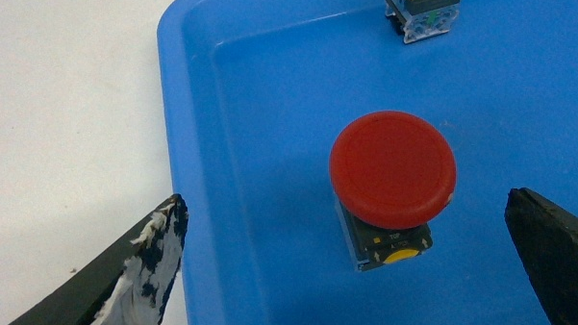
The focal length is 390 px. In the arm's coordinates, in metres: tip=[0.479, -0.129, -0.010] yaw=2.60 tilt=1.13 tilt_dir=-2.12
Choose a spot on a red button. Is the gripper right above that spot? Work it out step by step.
Red button: pixel (391, 180)
Where the gripper would land: (335, 276)
Error right in the image ≈ 0.015 m
Error up in the image ≈ 0.012 m
Image right, in the arm's axes = (cos(yaw), sin(yaw)) = (cos(2.60), sin(2.60)) = (-0.857, 0.516)
Image up, in the arm's axes = (-sin(yaw), cos(yaw)) = (-0.516, -0.857)
Move = error right × image right + error up × image up = 0.015 × (-0.857, 0.516) + 0.012 × (-0.516, -0.857) = (-0.019, -0.003) m
Target = tip + move = (0.479, -0.129) + (-0.019, -0.003) = (0.460, -0.132) m
Length of the move = √((-0.019)² + (-0.003)²) = 0.019 m
Lined up (within 0.02 m)? 0.019 < 0.02, so yes
